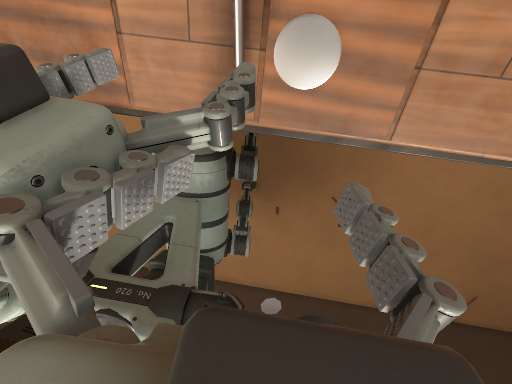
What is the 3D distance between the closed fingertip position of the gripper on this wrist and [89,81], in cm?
16.2

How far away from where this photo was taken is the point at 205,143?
0.143m

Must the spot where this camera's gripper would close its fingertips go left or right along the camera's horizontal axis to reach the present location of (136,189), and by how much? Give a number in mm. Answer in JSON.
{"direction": "left", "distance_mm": 46}

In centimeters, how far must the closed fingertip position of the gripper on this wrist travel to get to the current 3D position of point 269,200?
137.9

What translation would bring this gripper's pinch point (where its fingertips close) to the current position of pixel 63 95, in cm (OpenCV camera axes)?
(-14.1, -6.1, 3.4)

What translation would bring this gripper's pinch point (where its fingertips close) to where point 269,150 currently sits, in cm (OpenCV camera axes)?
(7.4, -21.4, 119.4)

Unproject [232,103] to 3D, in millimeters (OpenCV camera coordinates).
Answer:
(-14, -52, 147)

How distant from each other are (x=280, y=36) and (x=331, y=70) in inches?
3.62

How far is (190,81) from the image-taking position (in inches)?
16.67

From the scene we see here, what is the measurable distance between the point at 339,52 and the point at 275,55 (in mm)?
95

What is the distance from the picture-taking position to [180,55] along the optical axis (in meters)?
0.403

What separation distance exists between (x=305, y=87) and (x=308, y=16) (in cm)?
9.4

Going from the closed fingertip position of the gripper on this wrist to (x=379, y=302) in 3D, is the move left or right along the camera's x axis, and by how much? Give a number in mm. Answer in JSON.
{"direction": "right", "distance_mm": 52}

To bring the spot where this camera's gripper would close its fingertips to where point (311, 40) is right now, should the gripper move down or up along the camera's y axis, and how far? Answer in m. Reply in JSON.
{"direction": "up", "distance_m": 0.213}

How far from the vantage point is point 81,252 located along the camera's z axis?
87 mm

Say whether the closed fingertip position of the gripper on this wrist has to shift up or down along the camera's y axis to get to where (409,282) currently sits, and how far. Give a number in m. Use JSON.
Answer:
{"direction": "down", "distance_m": 0.043}

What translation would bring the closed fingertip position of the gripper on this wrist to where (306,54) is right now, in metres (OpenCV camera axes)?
(0.077, -0.198, 0.227)

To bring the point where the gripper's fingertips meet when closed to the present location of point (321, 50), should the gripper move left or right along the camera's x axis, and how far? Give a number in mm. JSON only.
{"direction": "right", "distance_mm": 99}

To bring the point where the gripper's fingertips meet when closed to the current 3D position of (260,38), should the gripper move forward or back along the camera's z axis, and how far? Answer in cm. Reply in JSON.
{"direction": "forward", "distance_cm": 22.6}

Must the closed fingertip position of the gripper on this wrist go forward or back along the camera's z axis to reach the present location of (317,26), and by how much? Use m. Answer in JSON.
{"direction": "forward", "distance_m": 0.206}
